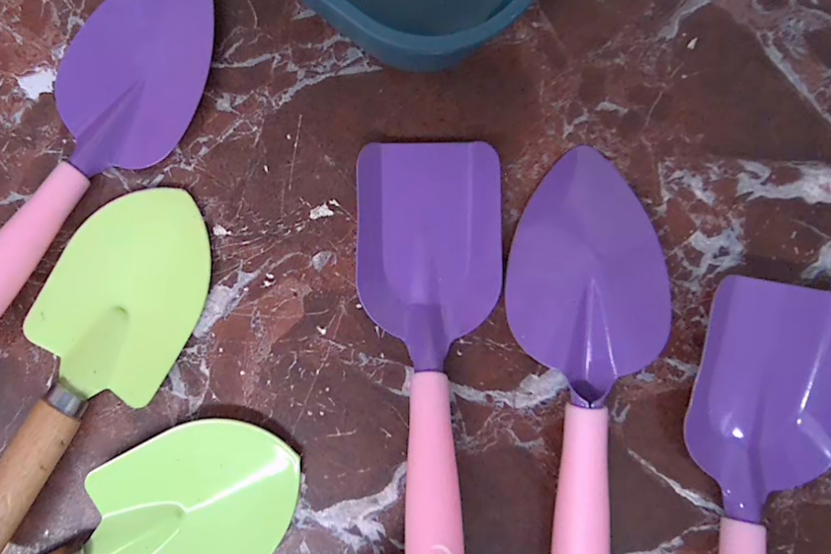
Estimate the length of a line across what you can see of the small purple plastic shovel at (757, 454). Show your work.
True size ≈ 6.2 cm
Opposite edges: (684, 436), (825, 471)
Size in pixels = sqrt((825 - 684)^2 + (471 - 436)^2) = 145 px
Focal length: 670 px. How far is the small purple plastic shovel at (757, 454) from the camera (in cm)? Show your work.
Distance from the camera = focal length * true size / size in pixels = 670 * 6.2 / 145 = 28.6 cm
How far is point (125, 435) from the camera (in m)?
0.325
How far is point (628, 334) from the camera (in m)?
0.292
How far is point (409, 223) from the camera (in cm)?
32.0
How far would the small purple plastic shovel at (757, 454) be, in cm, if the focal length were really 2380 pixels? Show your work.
Distance from the camera = focal length * true size / size in pixels = 2380 * 6.2 / 145 = 101.8 cm
